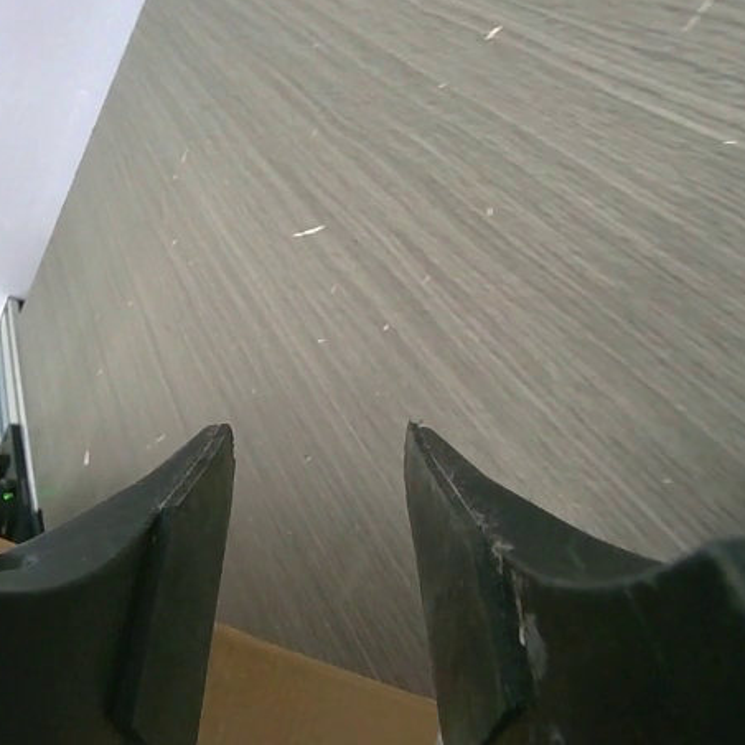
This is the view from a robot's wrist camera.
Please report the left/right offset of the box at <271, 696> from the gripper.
1.0 centimetres to the left.
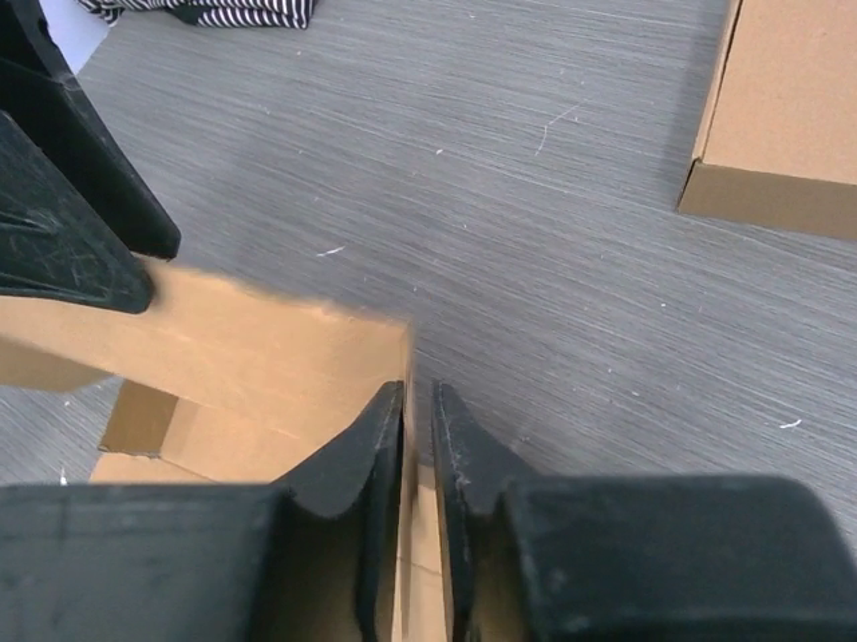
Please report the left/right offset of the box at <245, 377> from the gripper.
6.2 centimetres to the left.
